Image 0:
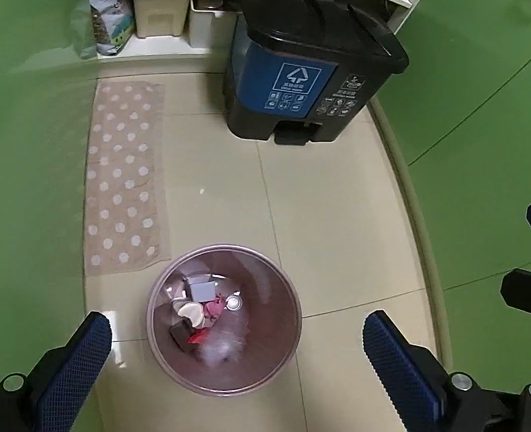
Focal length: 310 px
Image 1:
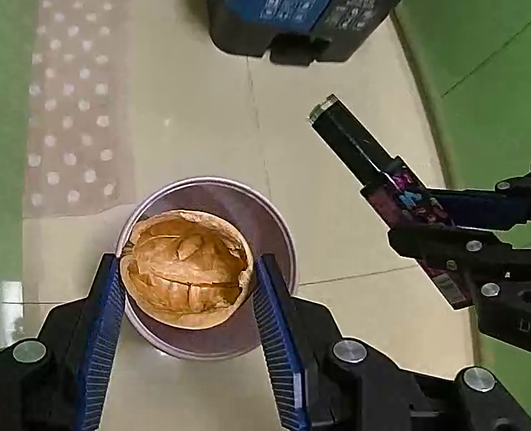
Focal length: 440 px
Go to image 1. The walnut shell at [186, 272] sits 11.9 cm from the camera.
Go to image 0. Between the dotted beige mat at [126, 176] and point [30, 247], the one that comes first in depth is point [30, 247].
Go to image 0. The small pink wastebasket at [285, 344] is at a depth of 41.6 cm.
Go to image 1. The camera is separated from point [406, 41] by 108.5 cm.
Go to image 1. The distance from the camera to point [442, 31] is 93.9 cm.
